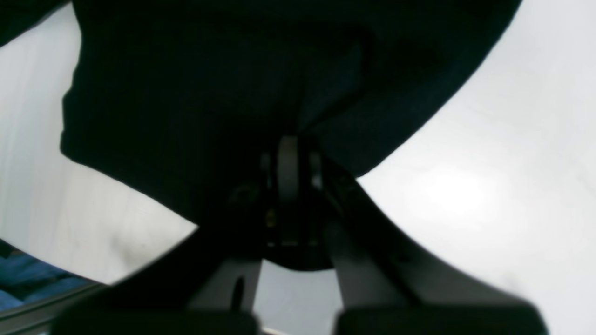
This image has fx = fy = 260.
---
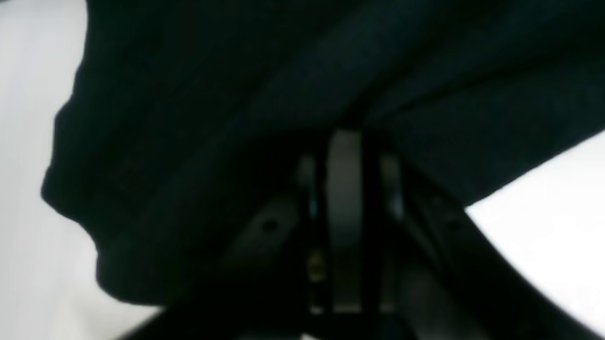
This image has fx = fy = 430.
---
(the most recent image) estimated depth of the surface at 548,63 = 0.13 m
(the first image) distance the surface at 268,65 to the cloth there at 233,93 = 0.03 m
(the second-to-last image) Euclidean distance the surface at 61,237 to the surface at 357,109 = 0.24 m
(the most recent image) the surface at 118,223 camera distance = 0.19 m
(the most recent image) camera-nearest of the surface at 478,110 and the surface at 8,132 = the surface at 478,110
